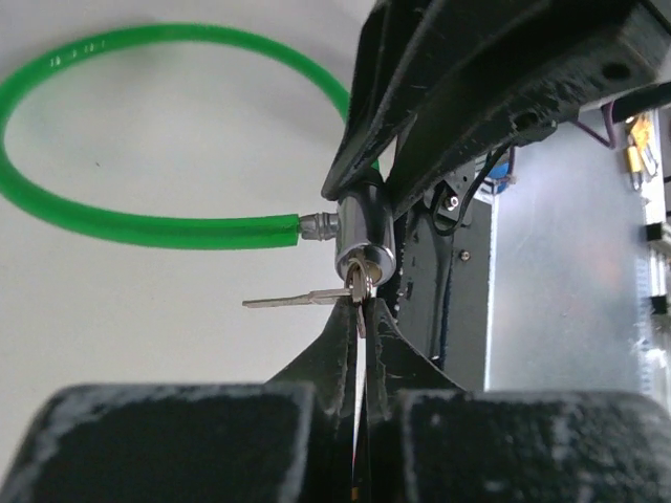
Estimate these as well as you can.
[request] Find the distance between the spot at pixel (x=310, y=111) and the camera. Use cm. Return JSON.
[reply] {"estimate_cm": 38.4}
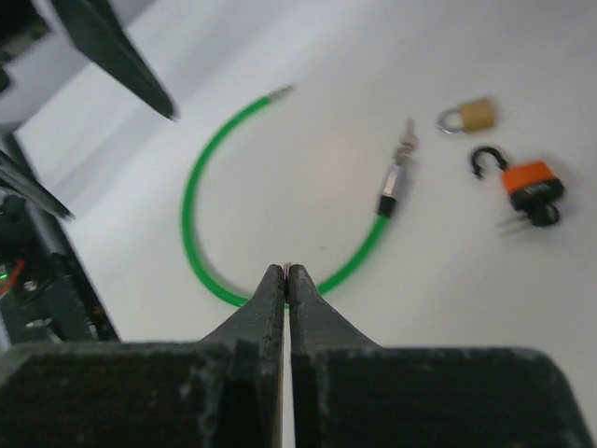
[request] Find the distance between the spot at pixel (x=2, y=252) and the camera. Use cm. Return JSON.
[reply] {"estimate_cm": 55.7}
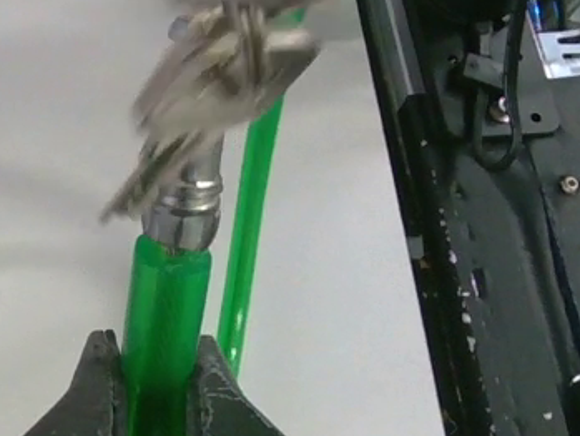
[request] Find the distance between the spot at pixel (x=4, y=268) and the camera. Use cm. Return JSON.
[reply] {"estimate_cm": 33.5}
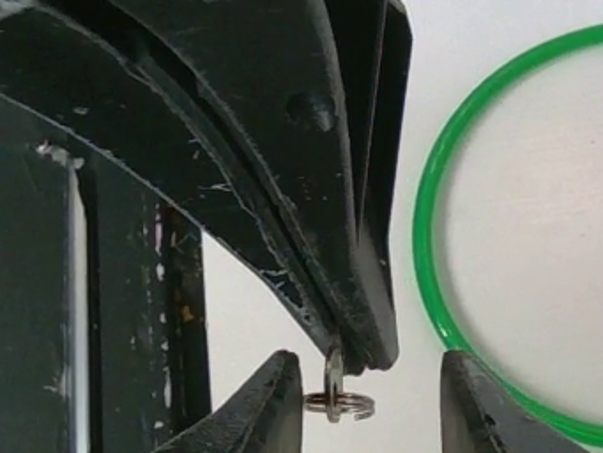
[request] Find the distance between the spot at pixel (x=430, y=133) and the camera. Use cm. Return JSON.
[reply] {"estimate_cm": 49.0}
